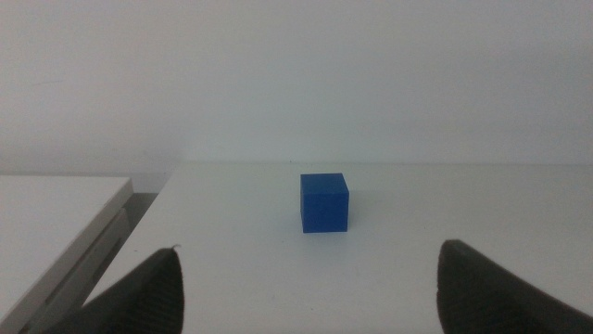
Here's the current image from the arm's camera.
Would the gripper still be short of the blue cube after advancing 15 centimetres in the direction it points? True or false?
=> True
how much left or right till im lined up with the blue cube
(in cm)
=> Right 2.7 centimetres
